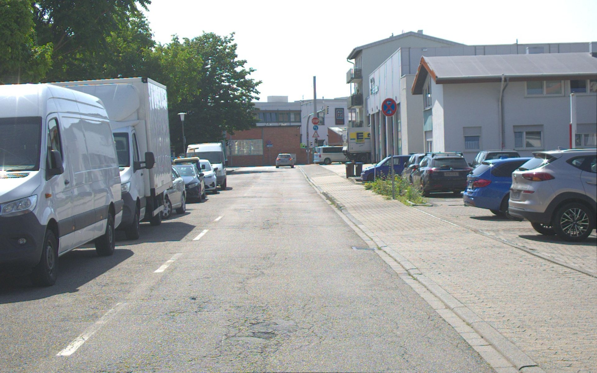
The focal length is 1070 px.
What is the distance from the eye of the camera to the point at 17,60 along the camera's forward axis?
2332cm

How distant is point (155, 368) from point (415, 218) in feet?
58.3

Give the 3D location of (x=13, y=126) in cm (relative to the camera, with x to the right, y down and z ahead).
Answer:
(-360, -72, 1355)

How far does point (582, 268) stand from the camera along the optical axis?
1437 centimetres

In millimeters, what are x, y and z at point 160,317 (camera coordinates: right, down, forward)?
(-1397, 1376, 10965)

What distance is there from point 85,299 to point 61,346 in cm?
326

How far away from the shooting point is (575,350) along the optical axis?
873 cm

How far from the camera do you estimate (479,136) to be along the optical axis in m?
64.8

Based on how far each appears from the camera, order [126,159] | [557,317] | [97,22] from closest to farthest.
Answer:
[557,317]
[126,159]
[97,22]

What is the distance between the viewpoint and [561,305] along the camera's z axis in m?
11.1

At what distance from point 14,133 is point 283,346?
5.74 metres

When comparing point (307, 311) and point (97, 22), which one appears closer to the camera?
point (307, 311)

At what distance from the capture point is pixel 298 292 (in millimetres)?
12913

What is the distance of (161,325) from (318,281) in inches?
156

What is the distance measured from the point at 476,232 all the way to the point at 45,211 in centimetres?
1051

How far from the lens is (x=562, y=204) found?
18.5 metres

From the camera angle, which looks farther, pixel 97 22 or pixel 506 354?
pixel 97 22

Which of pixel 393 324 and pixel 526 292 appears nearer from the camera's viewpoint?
pixel 393 324

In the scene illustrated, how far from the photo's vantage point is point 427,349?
9.09 metres

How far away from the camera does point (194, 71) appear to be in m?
59.1

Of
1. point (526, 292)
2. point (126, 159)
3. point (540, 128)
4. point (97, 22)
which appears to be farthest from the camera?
point (540, 128)

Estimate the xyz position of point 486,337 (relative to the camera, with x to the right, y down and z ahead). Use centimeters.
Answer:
(168, 136, 945)

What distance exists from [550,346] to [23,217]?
6.40m
